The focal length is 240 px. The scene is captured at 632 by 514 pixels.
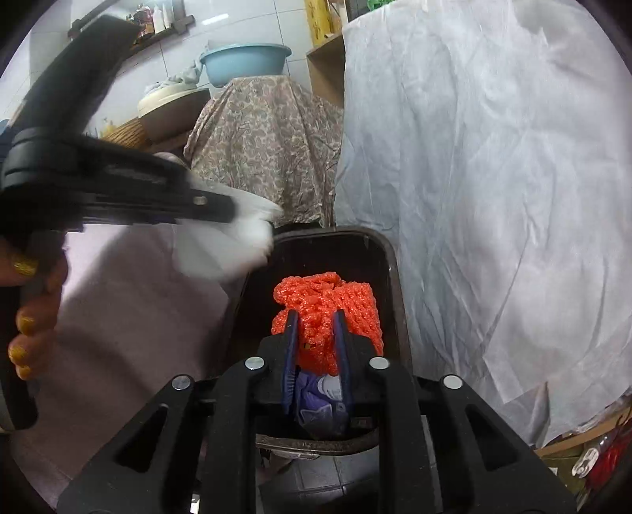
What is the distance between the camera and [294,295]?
139mm

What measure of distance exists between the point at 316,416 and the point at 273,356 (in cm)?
34.4

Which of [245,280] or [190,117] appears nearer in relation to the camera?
[245,280]

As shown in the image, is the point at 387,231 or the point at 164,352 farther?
the point at 387,231

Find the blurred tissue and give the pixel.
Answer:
(236,245)

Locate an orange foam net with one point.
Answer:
(331, 308)

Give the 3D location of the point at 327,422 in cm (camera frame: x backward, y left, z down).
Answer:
(-33.4, -1.9, 27.3)

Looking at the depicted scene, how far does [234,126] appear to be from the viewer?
65.7 centimetres

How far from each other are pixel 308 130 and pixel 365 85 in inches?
14.50

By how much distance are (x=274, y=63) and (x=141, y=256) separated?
82.0 cm

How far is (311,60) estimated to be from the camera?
0.881m

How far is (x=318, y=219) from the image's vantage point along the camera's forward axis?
3.097ft

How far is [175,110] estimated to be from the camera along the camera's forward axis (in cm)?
57.2

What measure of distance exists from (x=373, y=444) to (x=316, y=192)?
80.2cm

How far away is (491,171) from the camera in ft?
0.518

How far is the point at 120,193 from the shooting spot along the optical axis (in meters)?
0.061

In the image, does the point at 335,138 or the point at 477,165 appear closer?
the point at 477,165

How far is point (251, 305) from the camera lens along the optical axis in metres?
0.331

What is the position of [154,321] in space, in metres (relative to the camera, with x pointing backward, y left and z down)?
(-0.177, 0.145, 0.057)
